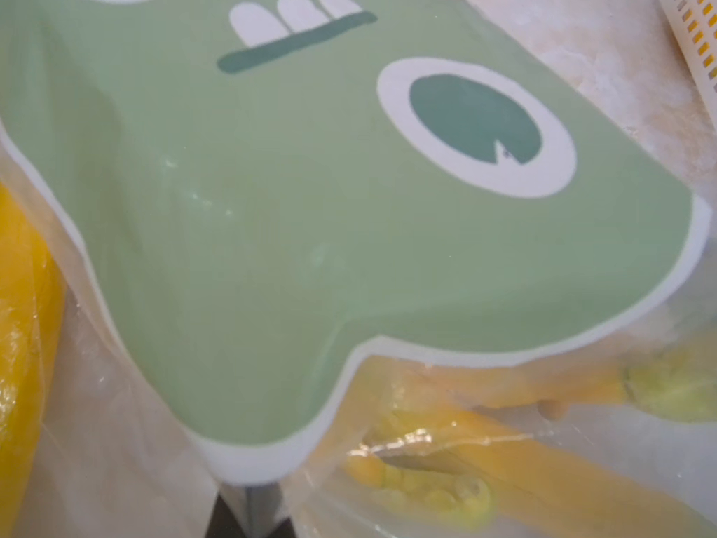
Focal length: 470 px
> Tell me whether point column 666, row 30 is closer to the camera than point column 253, row 529. Write 1 for yes and 0 for no.
0
> Does point column 17, row 447 appear closer to the camera than point column 624, row 120 in this picture? Write 1 for yes and 0 for no.
1
> Say how far point column 629, row 27 is from point column 666, row 30. Measure in meters. Just the number.
0.033
> What is the direct line distance between point column 624, row 120 and point column 17, row 447, in meters? Just the number.
0.390
> which one closer to camera, point column 629, row 27 or point column 91, row 420?
point column 91, row 420
